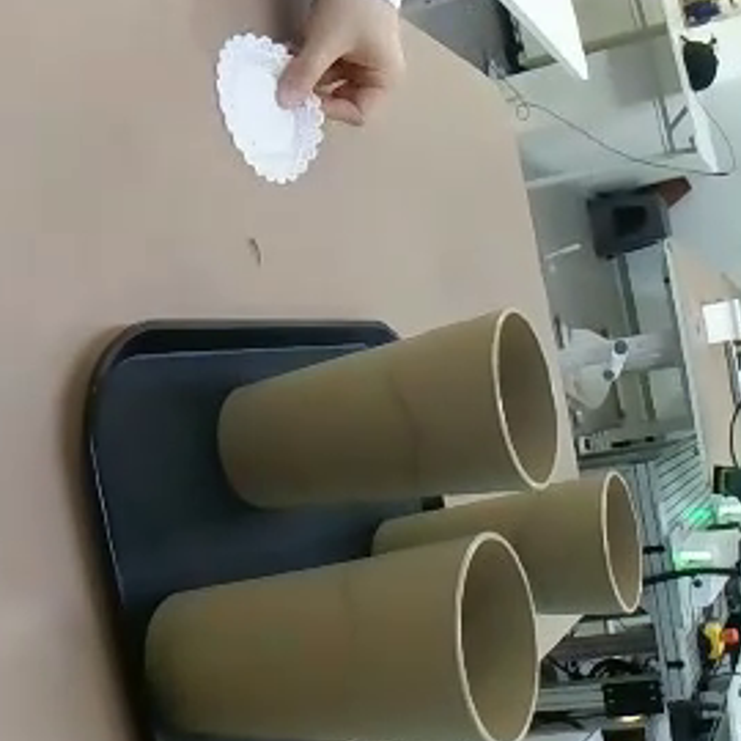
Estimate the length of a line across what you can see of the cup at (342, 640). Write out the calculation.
True size ≈ 16.8 cm
Endpoints: (146, 640), (533, 640)
Size in pixels = 533 - 146 = 387 px
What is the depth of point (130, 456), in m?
0.434
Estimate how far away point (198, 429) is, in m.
0.484
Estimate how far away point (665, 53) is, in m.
3.402
